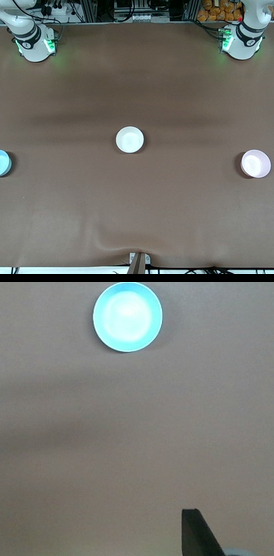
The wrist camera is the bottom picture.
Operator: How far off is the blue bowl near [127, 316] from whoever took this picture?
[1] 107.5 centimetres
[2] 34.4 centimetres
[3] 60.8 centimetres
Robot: [3]
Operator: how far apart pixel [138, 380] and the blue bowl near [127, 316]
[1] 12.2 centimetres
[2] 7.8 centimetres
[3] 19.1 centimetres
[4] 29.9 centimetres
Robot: [1]
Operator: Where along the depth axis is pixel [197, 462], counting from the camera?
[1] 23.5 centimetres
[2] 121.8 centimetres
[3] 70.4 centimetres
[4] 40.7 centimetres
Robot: [3]
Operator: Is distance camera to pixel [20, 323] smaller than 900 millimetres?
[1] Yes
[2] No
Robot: [1]
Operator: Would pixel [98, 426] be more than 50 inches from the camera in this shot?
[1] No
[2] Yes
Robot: [1]
